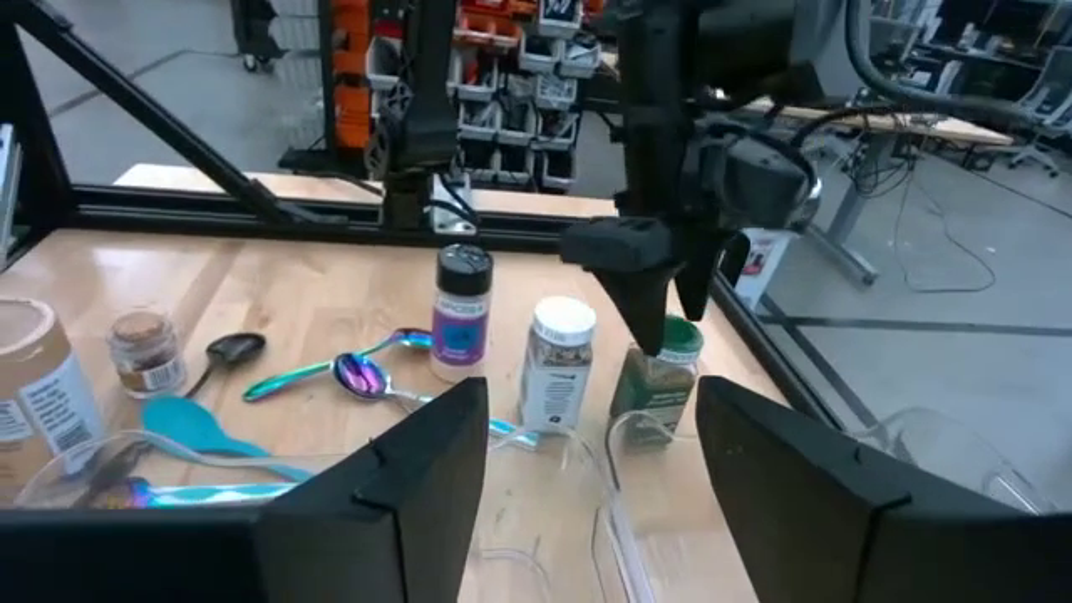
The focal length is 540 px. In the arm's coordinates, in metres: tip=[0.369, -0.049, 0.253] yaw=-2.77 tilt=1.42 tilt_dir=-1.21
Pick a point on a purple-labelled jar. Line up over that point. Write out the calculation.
Purple-labelled jar: pixel (461, 305)
Where the gripper would land: below the image
Gap right in the image ≈ -0.053 m
Gap up in the image ≈ 0.280 m
Image right, in the arm's axes = (cos(yaw), sin(yaw)) = (cos(-2.77), sin(-2.77)) = (-0.932, -0.363)
Image up, in the arm's axes = (-sin(yaw), cos(yaw)) = (0.363, -0.932)
Move = gap right · image right + gap up · image up = -0.053 · (-0.932, -0.363) + 0.280 · (0.363, -0.932) = (0.151, -0.242) m
Target = tip + move = (0.369, -0.049) + (0.151, -0.242) = (0.520, -0.291) m
Distance to move = √(0.151² + (-0.242)²) = 0.285 m
Already lined up (within 0.02 m)? 0.285 ≥ 0.02, so no
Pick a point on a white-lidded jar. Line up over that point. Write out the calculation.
White-lidded jar: pixel (556, 364)
Where the gripper would land: below the image
Gap right in the image ≈ 0.022 m
Gap up in the image ≈ 0.231 m
Image right, in the arm's axes = (cos(yaw), sin(yaw)) = (cos(-2.77), sin(-2.77)) = (-0.932, -0.363)
Image up, in the arm's axes = (-sin(yaw), cos(yaw)) = (0.363, -0.932)
Move = gap right · image right + gap up · image up = 0.022 · (-0.932, -0.363) + 0.231 · (0.363, -0.932) = (0.063, -0.223) m
Target = tip + move = (0.369, -0.049) + (0.063, -0.223) = (0.432, -0.272) m
Distance to move = √(0.063² + (-0.223)²) = 0.232 m
Already lined up (within 0.02 m)? 0.232 ≥ 0.02, so no
